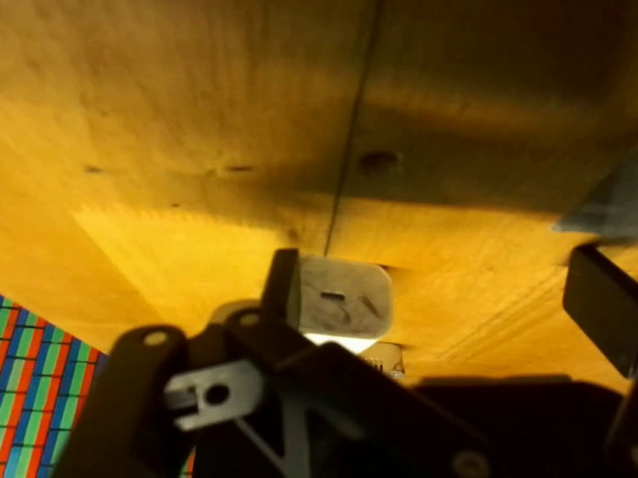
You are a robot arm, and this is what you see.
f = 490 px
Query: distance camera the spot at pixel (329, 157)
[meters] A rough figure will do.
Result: 0.11
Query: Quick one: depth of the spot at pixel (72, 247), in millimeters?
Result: 174
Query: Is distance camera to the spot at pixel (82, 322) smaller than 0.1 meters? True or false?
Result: false
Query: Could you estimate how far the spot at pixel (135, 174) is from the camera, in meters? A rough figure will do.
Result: 0.12
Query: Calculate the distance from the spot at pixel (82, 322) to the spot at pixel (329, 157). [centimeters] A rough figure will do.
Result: 23
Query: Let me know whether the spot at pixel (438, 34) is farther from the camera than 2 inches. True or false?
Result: true
